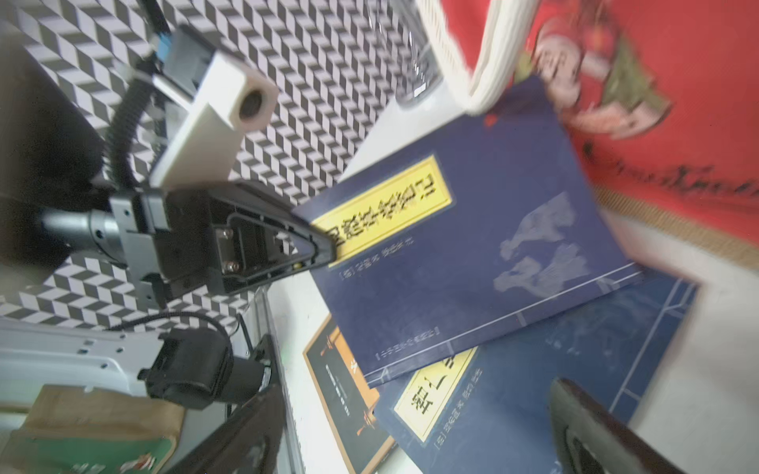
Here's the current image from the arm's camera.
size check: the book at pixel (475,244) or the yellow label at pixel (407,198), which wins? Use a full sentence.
The larger object between the book at pixel (475,244) and the yellow label at pixel (407,198) turns out to be the book.
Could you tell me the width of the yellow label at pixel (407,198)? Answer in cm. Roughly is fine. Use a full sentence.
The span of the yellow label at pixel (407,198) from edge to edge is 3 cm.
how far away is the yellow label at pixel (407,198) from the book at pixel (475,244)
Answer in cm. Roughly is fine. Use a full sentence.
Going straight from the book at pixel (475,244) to the yellow label at pixel (407,198) covers 5 cm.
